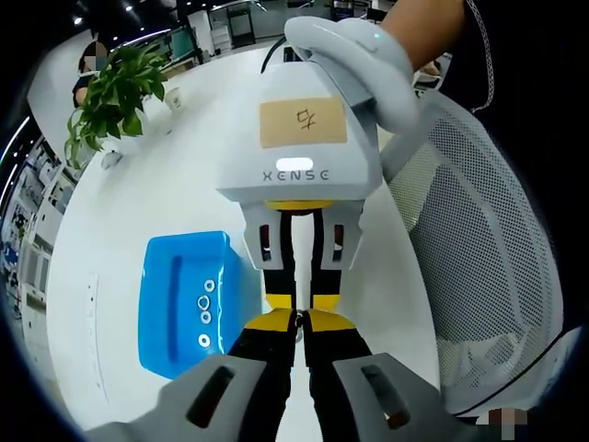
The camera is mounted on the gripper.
Question: What's the range from the camera to pixel column 243, row 294, in cm? Digits only.
Answer: 21.3

Question: What distance separates the blue container at pixel column 176, row 277 from the camera, in cm? Digits only.
Answer: 22.2

Question: Q: distance between the blue container at pixel column 176, row 277 and pixel column 308, row 236, in cm? Digits only.
Answer: 19.3

Question: Where along the depth axis is pixel column 341, row 132, counting from the camera, in cm? Digits only.
Answer: 5.1

Question: Between pixel column 277, row 137 and pixel column 437, row 116, which is nearer the lens?
Answer: pixel column 277, row 137

Question: If I'm looking through this camera, how far away is pixel column 391, row 251, in cm? Digits only.
Answer: 22.5

